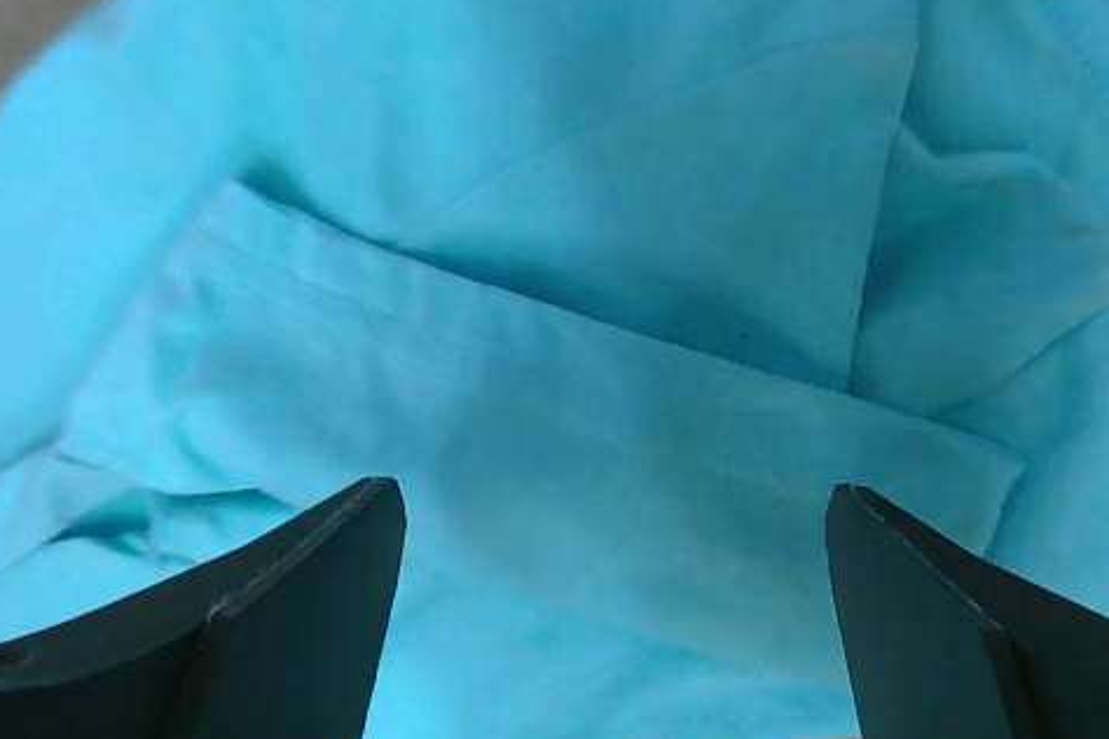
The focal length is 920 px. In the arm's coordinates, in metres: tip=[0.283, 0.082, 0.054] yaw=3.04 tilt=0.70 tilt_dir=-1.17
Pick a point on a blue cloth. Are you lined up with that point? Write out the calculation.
Blue cloth: at (618, 192)
Going straight down, the gripper lands at: (664, 457)
Error right in the image ≈ -0.012 m
Error up in the image ≈ 0.048 m
Image right, in the arm's axes = (cos(yaw), sin(yaw)) = (cos(3.04), sin(3.04)) = (-0.995, 0.101)
Image up, in the arm's axes = (-sin(yaw), cos(yaw)) = (-0.101, -0.995)
Move = error right × image right + error up × image up = -0.012 × (-0.995, 0.101) + 0.048 × (-0.101, -0.995) = (0.007, -0.049) m
Goal = tip + move = (0.283, 0.082) + (0.007, -0.049) = (0.290, 0.033) m
Length of the move = √(0.007² + (-0.049)²) = 0.049 m
Lined up (within 0.02 m)? 0.049 ≥ 0.02, so no
